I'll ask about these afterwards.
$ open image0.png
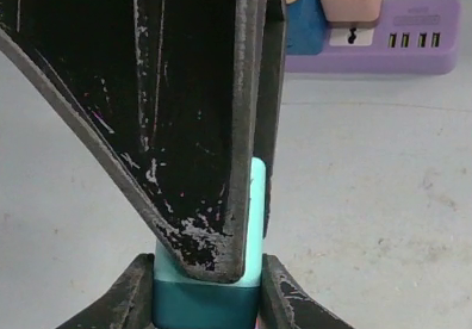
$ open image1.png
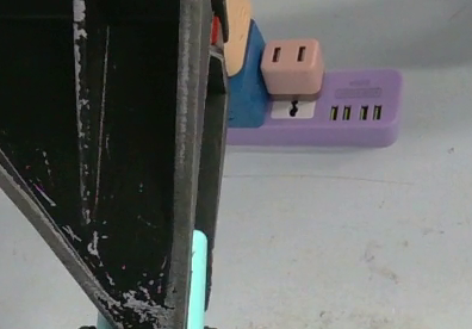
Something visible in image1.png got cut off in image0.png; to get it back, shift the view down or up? up
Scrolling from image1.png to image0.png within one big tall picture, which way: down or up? down
